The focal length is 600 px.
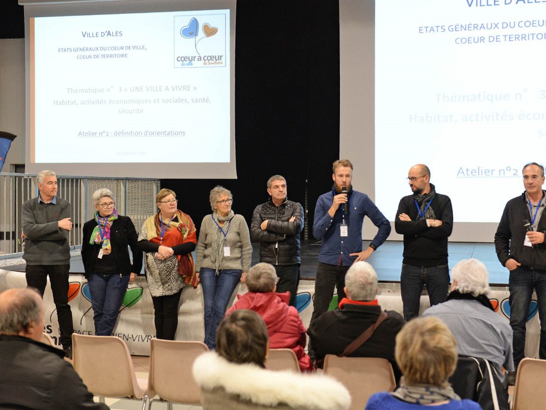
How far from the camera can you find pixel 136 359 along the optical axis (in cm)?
487

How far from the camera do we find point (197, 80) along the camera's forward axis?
25.1 ft

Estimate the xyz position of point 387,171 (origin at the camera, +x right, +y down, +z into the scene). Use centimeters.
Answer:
(129, -38, 671)

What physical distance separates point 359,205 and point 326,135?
4.23m

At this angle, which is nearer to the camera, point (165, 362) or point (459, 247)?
point (165, 362)

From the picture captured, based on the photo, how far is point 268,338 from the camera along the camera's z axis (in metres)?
1.86

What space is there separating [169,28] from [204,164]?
1.82m

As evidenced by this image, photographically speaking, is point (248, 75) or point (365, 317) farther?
point (248, 75)

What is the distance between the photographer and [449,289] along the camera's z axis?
170 inches

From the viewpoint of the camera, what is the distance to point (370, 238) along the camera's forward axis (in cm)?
748

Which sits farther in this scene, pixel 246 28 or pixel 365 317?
pixel 246 28

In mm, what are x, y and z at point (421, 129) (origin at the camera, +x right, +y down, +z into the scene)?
(1623, -822, 6517)

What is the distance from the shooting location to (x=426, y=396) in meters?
1.63

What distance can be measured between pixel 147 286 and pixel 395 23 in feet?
13.3

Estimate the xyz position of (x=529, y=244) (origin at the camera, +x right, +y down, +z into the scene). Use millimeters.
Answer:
(1664, 256, 3889)

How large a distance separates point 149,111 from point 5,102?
12.8 feet

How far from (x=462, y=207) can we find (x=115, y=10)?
5.05 meters

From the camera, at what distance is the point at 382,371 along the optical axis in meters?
2.59

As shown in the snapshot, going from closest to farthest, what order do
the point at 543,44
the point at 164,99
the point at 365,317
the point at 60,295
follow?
1. the point at 365,317
2. the point at 60,295
3. the point at 543,44
4. the point at 164,99

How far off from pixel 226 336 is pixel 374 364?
3.31 ft

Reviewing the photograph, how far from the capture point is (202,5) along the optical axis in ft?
25.0

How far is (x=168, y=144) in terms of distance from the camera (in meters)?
7.76

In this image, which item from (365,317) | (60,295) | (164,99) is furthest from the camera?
(164,99)
